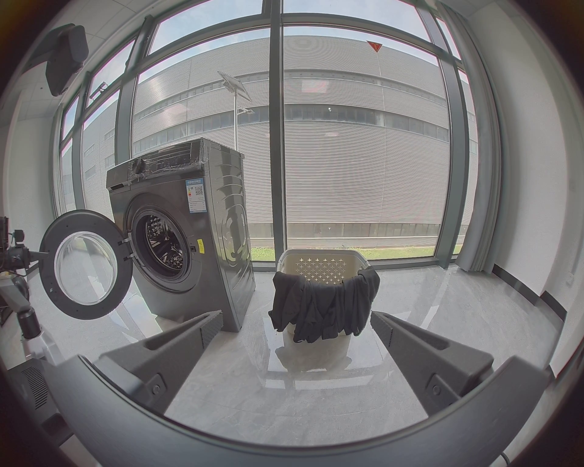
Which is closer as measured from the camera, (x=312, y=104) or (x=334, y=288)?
(x=334, y=288)

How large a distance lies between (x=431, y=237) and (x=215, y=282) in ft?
5.526

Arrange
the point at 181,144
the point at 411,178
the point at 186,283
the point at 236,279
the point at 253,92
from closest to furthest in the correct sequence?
the point at 181,144 < the point at 186,283 < the point at 236,279 < the point at 253,92 < the point at 411,178

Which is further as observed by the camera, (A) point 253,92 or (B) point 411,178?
(B) point 411,178

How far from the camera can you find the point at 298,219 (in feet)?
3.768

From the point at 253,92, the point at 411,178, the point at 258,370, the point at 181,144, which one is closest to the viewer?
the point at 181,144

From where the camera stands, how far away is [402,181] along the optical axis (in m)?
1.015

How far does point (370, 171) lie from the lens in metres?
1.007

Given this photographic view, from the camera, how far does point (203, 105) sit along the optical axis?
86.7 centimetres

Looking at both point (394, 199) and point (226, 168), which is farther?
point (394, 199)

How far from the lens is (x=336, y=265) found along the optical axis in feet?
2.551

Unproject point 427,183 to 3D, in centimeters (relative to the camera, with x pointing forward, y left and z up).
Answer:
(100.4, -109.1, 40.5)

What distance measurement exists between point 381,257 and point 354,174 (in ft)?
2.407

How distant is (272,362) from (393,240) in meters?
1.218

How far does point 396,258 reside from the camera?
48.43 inches

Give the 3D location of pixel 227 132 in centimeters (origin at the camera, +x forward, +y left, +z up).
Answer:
(94.1, 45.2, 71.0)

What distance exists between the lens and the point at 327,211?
1.120 meters

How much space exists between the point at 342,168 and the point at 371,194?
286mm

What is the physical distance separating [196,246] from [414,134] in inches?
60.39

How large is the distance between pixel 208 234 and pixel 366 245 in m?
1.133

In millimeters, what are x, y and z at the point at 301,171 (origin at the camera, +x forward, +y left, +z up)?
(1031, -61, 427)

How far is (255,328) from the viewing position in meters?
0.704

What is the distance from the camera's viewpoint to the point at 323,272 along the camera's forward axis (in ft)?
2.614
